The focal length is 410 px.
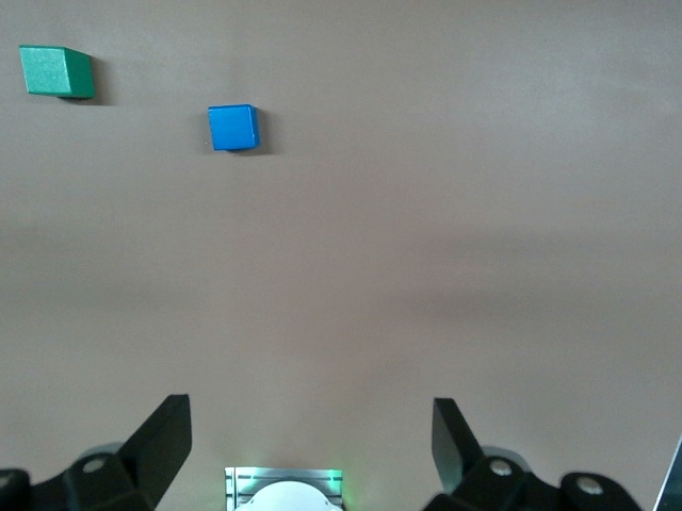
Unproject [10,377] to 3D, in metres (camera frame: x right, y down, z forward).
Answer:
(-0.501, 0.181, 0.614)

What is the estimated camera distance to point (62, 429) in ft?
2.11

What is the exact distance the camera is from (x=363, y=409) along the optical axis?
25.77 inches

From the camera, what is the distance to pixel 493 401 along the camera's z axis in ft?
2.17

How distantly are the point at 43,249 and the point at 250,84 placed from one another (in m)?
0.36

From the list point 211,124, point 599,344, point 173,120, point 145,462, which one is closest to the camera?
point 145,462

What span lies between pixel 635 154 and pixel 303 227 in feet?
1.53

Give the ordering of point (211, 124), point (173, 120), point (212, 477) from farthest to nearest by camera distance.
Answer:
point (212, 477), point (173, 120), point (211, 124)

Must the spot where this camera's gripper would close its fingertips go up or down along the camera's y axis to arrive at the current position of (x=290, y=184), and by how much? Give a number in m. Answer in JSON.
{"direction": "up", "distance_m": 0.157}

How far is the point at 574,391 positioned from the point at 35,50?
867 millimetres

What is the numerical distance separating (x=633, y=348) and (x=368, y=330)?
422 millimetres

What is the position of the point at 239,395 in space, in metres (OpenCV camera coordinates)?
(-0.162, 0.215, 0.639)

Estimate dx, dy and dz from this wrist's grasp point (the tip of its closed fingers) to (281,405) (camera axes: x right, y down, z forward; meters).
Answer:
(-0.086, 0.173, 0.482)

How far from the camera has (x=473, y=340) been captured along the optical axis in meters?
0.63

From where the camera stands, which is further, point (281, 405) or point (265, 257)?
point (281, 405)

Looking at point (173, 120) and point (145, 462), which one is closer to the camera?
point (145, 462)

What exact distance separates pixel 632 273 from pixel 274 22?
60.8 centimetres

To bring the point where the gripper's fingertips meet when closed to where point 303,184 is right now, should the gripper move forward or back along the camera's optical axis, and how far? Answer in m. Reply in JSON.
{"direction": "forward", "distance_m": 0.388}

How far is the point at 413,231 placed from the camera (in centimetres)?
57.6

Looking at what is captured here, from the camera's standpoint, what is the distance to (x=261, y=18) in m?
0.49

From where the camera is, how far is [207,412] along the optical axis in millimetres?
645

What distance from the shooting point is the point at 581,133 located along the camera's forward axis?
54.7 cm

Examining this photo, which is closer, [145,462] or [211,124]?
[145,462]

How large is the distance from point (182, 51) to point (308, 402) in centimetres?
52.3

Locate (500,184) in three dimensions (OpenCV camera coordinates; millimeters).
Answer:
(214, -99, 562)

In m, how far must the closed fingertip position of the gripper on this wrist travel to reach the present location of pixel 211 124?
0.41

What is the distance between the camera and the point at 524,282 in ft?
1.98
